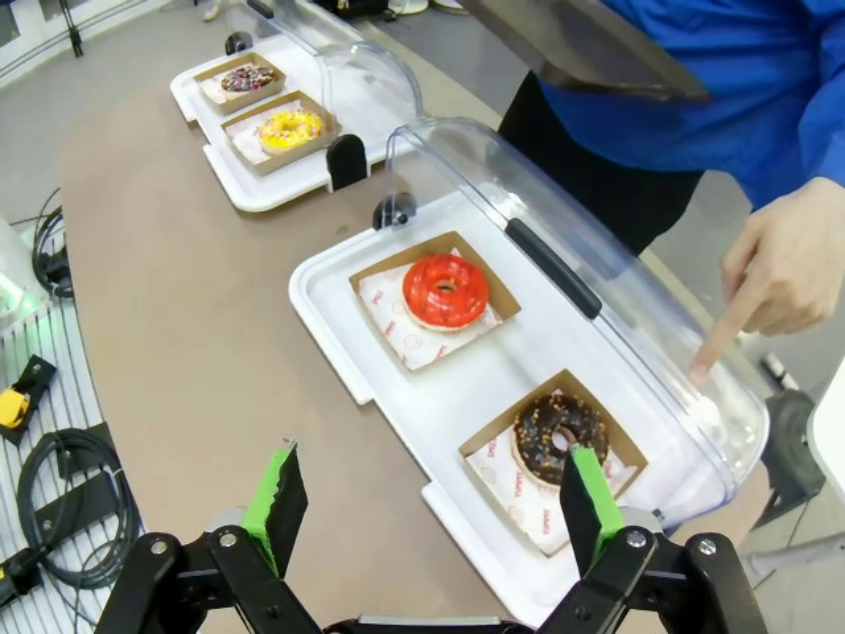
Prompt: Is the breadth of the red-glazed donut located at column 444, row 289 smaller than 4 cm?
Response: No.

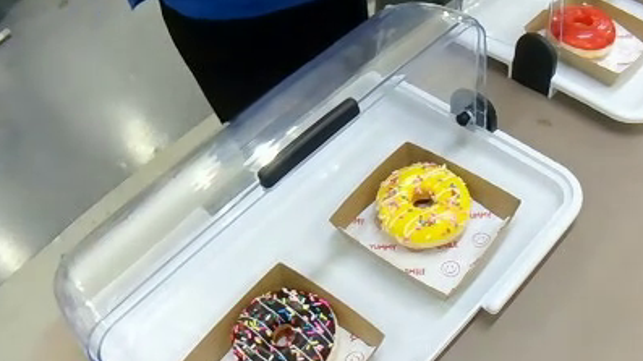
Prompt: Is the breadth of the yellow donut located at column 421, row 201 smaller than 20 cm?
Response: Yes.

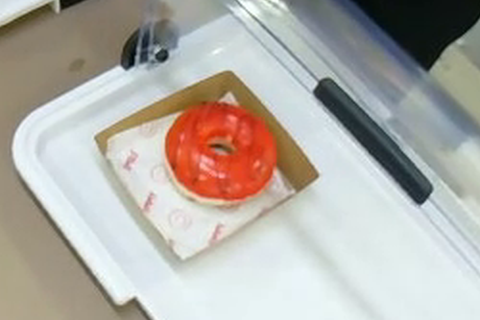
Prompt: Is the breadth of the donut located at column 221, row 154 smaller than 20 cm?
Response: Yes.

